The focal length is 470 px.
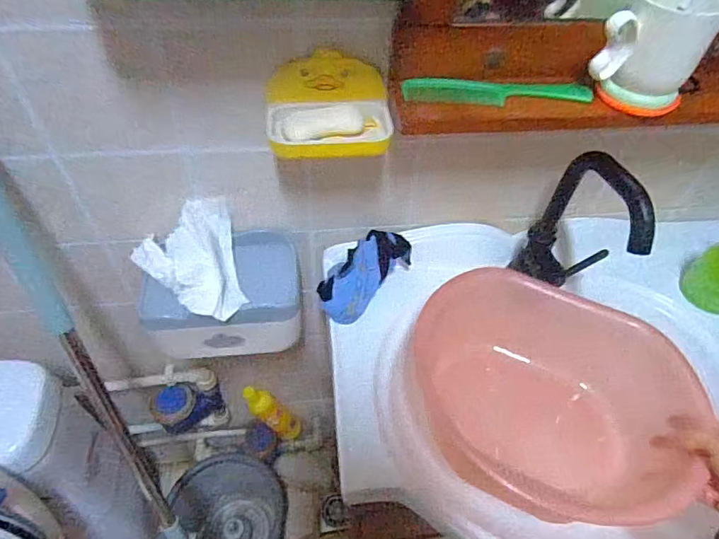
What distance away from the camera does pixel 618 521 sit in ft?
1.416

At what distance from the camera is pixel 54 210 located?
2.040ft

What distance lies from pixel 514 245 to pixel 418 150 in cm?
23.9

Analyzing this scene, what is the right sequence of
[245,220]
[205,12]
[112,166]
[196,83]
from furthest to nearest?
[245,220] > [112,166] > [196,83] > [205,12]

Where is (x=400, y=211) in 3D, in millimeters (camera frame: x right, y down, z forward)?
(62, -88, 707)

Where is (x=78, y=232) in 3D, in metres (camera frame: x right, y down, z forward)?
(-0.395, -0.052, 0.661)

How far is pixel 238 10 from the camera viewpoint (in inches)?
18.93

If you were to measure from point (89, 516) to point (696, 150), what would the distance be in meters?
1.194

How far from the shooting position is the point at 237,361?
3.566 feet

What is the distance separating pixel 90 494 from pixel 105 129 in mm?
634

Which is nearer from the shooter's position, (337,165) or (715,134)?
(337,165)

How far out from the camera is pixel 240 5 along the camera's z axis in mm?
475

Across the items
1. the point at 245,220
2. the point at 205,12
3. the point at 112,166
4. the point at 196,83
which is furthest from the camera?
the point at 245,220

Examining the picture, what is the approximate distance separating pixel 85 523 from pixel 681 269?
110.8 centimetres

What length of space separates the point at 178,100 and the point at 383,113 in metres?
0.233

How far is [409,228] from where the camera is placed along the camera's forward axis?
725 millimetres

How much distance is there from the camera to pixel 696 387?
0.531m

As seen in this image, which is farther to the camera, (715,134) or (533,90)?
(715,134)

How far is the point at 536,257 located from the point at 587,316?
4.29 inches

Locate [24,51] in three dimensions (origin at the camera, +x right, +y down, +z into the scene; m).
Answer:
(-0.337, -0.220, 0.474)

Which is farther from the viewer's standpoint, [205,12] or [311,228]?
[311,228]

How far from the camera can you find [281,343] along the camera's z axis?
72.0cm

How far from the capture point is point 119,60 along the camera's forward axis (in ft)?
1.606
